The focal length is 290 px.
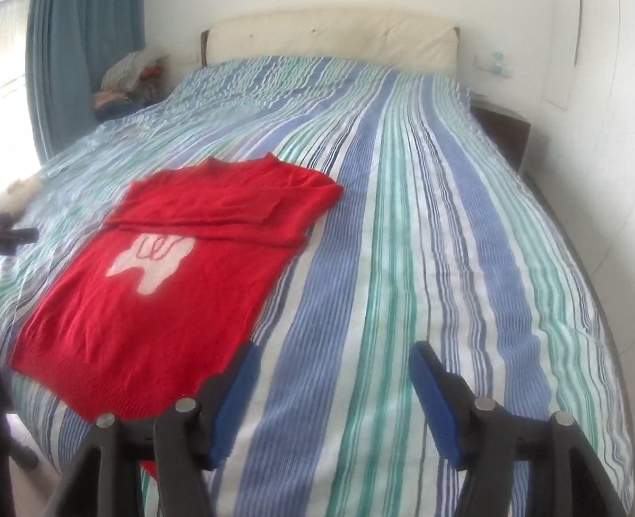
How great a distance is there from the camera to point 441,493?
14.3 centimetres

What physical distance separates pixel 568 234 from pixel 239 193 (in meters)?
1.504

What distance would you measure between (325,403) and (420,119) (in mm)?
893

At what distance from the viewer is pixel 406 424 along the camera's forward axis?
18.9 cm

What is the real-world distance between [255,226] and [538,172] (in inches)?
73.22

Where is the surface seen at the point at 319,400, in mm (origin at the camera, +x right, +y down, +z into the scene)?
(0, 111, 209)

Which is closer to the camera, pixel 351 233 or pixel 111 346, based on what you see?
pixel 111 346

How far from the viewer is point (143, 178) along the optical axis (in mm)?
505

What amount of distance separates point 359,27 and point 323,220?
1.560 m

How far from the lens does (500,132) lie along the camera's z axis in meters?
1.249

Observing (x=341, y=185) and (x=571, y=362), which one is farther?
(x=341, y=185)

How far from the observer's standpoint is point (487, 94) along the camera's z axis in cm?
142.5

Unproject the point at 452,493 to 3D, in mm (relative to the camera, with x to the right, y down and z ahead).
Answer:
(95, 168, 141)

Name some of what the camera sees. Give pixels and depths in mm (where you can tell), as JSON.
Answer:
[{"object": "wide bed", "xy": [423, 254], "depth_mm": 335}, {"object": "padded cream headboard", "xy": [329, 35], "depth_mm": 1332}, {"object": "blue curtain", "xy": [88, 40]}]

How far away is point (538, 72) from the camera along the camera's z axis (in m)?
1.170

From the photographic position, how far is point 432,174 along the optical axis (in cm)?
47.6

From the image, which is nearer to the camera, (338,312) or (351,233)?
(338,312)

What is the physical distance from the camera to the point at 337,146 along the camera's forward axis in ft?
1.888
